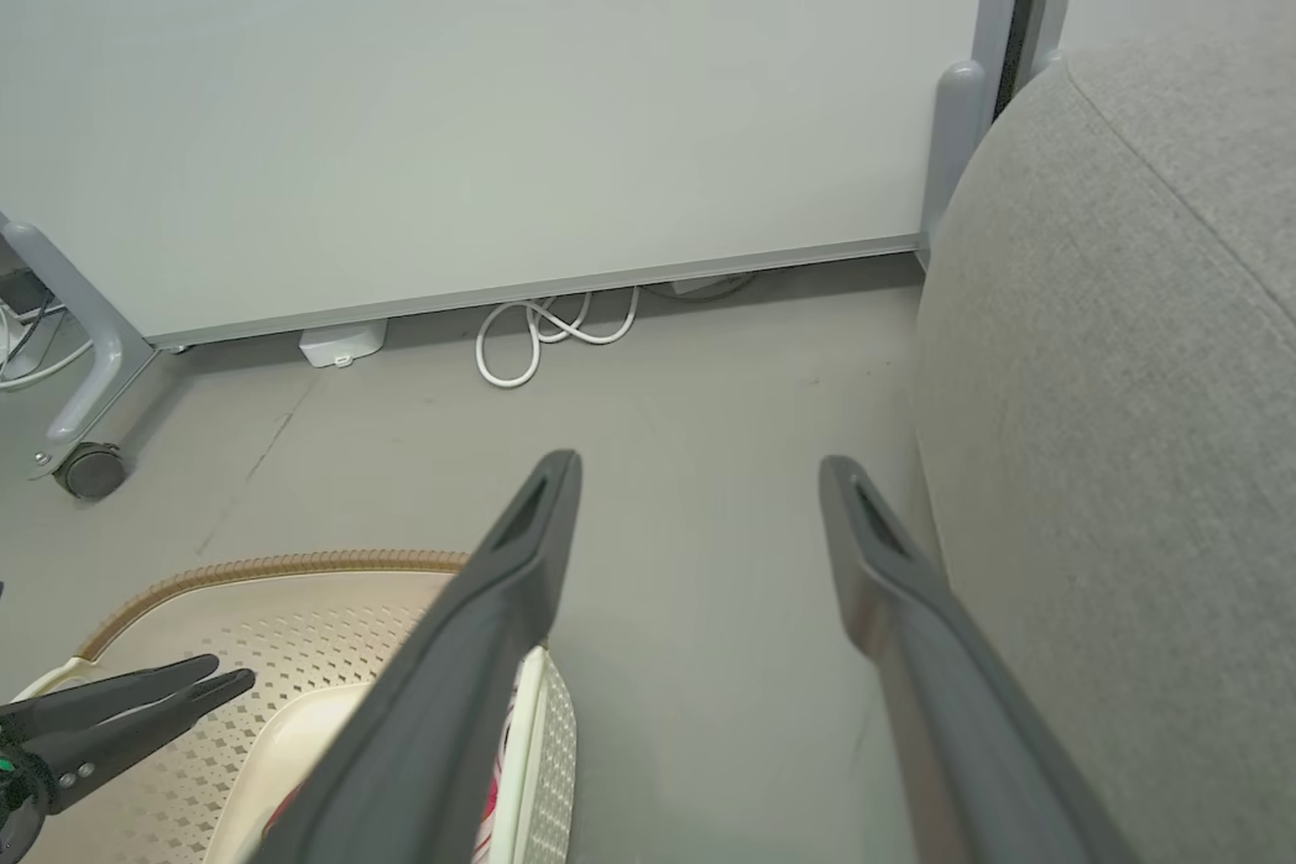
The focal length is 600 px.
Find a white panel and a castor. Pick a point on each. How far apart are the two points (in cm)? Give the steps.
White panel: at (474, 148), depth ≈ 55.6 cm
Castor: at (92, 470), depth ≈ 63.5 cm
Gap in the image plane ≈ 55.2 cm
Depth gap = 63.5 − 55.6 = 7.9 cm
Total distance = √(gap in the image plane² + depth gap²) = √(55.2² + 7.9²) = 55.8 cm
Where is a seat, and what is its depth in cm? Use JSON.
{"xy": [1216, 434], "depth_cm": 14.6}
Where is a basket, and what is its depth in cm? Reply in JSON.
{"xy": [289, 566], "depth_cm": 35.6}
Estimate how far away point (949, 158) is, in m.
0.567
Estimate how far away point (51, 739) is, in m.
0.230
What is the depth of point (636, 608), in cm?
48.4
